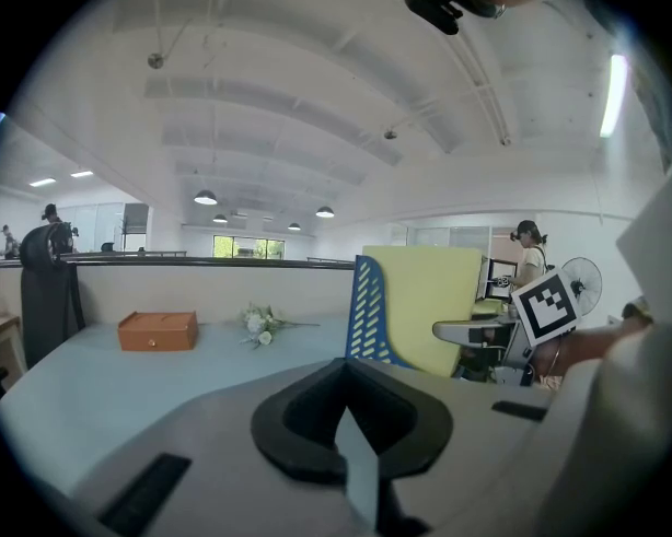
The Euclidean distance from point (x=258, y=140) to the folder located at (x=423, y=308) measures 4.33 m.
From where the picture was taken, the folder located at (x=423, y=308) is about 0.25 m away.
The distance of point (x=268, y=164) from point (x=343, y=183) is about 2.10 m.
The distance between the lens and point (x=428, y=318) is 0.24 m.
Of point (x=258, y=140) and point (x=343, y=183), the one sitting further away is point (x=343, y=183).
